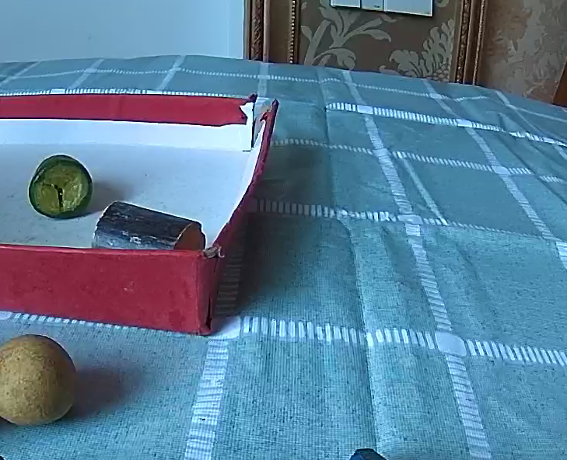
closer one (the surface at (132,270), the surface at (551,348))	The surface at (132,270)
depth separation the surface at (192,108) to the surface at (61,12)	46.6cm
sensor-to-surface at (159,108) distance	36.4cm
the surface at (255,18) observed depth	83.0cm
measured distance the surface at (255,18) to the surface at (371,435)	76.1cm
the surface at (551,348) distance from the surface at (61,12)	85.3cm
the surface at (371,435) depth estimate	17.4cm
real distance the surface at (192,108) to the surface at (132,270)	19.2cm
